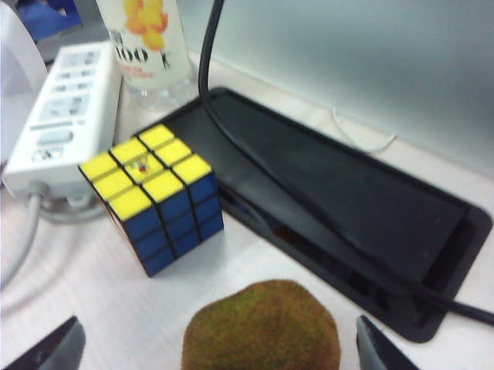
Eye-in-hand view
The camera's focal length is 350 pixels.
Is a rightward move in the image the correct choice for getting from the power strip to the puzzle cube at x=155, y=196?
Yes
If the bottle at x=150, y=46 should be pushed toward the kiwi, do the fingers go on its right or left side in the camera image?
Left
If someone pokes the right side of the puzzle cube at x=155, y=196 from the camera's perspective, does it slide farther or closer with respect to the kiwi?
Farther
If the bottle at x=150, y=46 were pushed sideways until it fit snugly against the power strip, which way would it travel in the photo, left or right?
Left
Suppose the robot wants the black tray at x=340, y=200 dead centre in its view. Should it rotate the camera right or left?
Right
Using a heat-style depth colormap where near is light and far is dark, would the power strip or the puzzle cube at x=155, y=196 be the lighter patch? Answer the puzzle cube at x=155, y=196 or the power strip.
The puzzle cube
